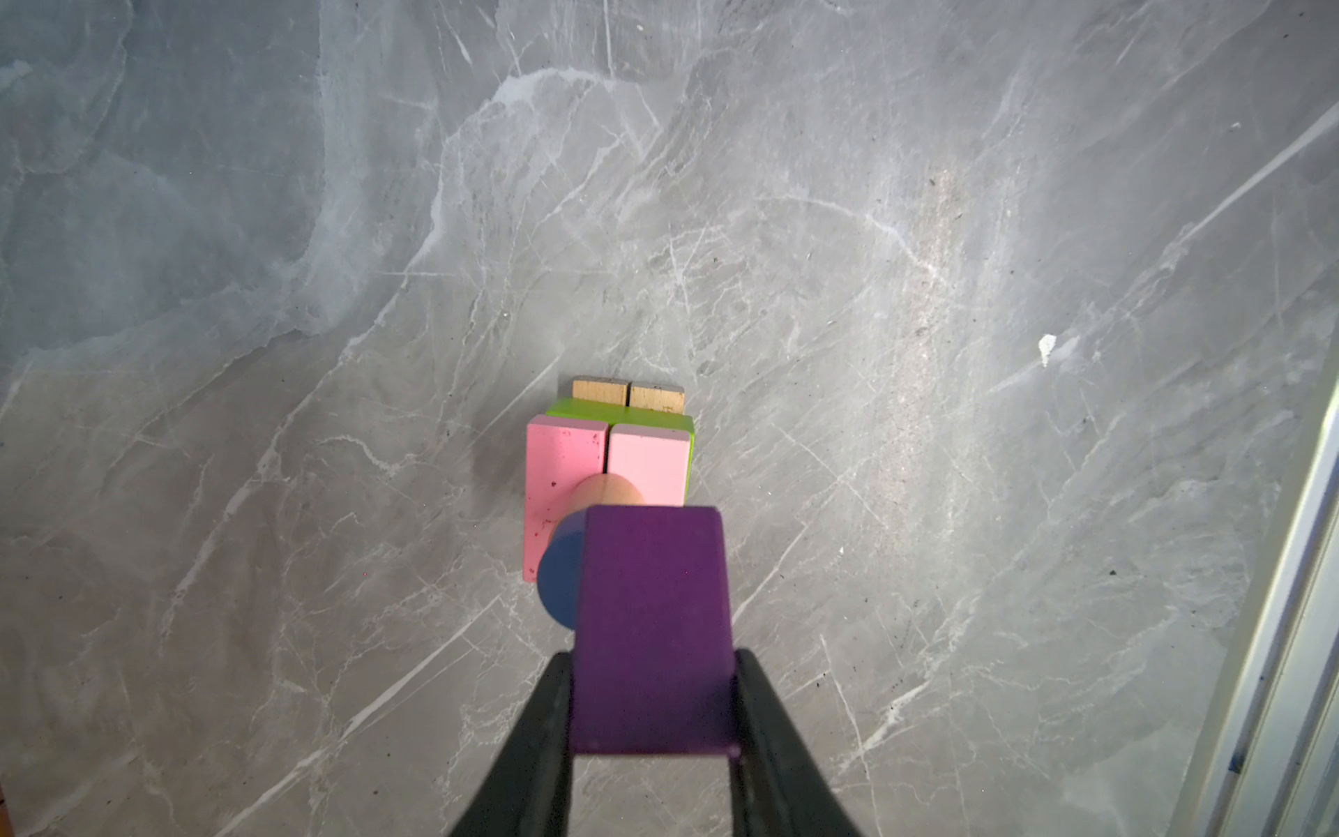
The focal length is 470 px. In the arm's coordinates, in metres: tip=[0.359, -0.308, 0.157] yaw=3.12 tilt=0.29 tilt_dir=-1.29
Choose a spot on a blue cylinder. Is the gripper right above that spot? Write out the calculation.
Blue cylinder: at (560, 583)
Spot straight below the gripper: (648, 682)
Gap right in the image: about -0.029 m
Gap up in the image: about -0.002 m
Image right, in the arm's axes = (cos(yaw), sin(yaw)) = (cos(3.12), sin(3.12)) = (-1.000, 0.022)
Image up, in the arm's axes = (-sin(yaw), cos(yaw)) = (-0.022, -1.000)
Move = gap right * image right + gap up * image up = -0.029 * (-1.000, 0.022) + (-0.002) * (-0.022, -1.000) = (0.029, 0.001) m
Target = tip + move = (0.359, -0.308) + (0.029, 0.001) = (0.388, -0.307) m
Distance to move = sqrt(0.029^2 + 0.001^2) = 0.029 m
Lined up (within 0.02 m)? 0.029 >= 0.02, so no
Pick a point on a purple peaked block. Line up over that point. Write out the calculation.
Purple peaked block: at (653, 623)
Spot straight below the gripper: (648, 682)
Gap right in the image: about 0.001 m
Gap up in the image: about 0.014 m
Image right, in the arm's axes = (cos(yaw), sin(yaw)) = (cos(3.12), sin(3.12)) = (-1.000, 0.022)
Image up, in the arm's axes = (-sin(yaw), cos(yaw)) = (-0.022, -1.000)
Move = gap right * image right + gap up * image up = 0.001 * (-1.000, 0.022) + 0.014 * (-0.022, -1.000) = (-0.001, -0.014) m
Target = tip + move = (0.359, -0.308) + (-0.001, -0.014) = (0.358, -0.322) m
Distance to move = sqrt((-0.001)^2 + (-0.014)^2) = 0.014 m
Lined up before moving (within 0.02 m)? 0.014 < 0.02, so yes
